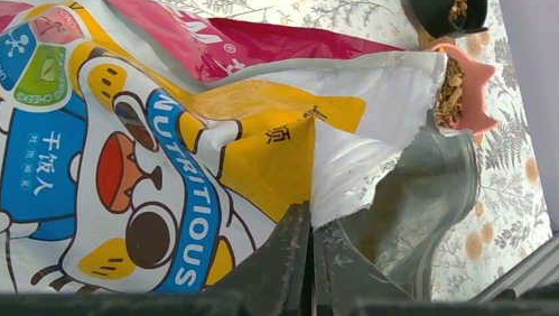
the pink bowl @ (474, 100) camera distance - 24.5in
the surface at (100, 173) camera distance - 7.6in
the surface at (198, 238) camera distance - 6.7in
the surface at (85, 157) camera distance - 7.7in
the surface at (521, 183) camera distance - 29.7in
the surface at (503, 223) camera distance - 27.9in
